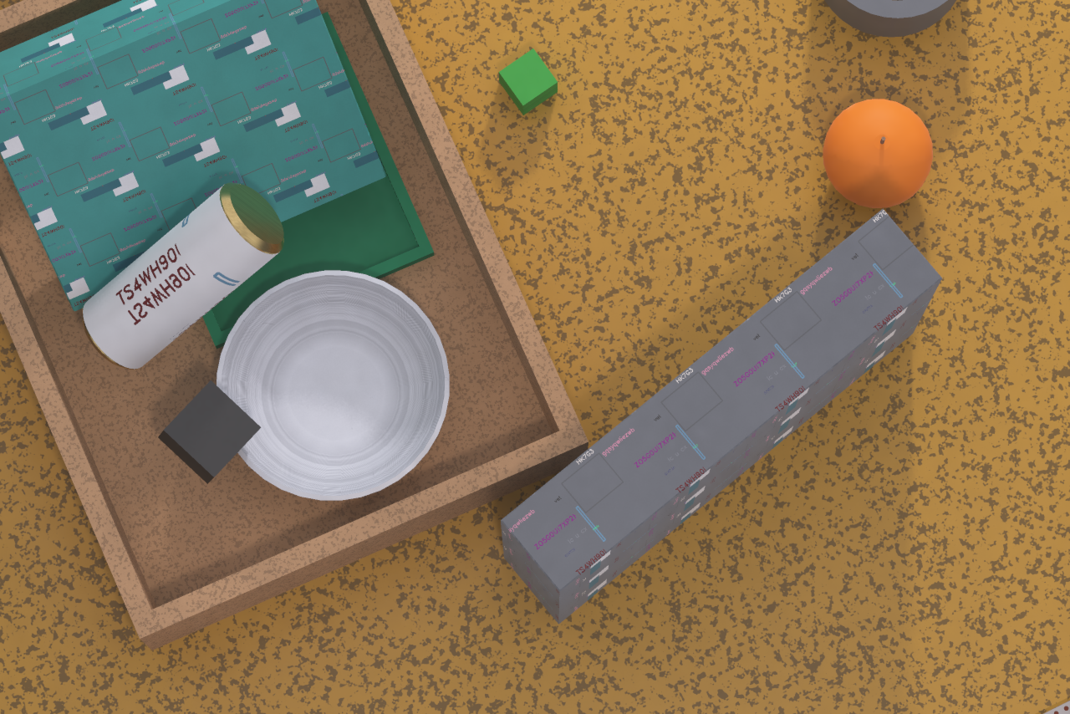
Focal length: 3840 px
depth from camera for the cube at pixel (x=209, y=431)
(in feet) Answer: 7.7
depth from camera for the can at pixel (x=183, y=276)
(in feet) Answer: 7.7
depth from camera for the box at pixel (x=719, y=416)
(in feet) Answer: 7.4
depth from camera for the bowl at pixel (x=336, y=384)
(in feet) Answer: 8.0
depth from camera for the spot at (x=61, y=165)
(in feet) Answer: 7.7
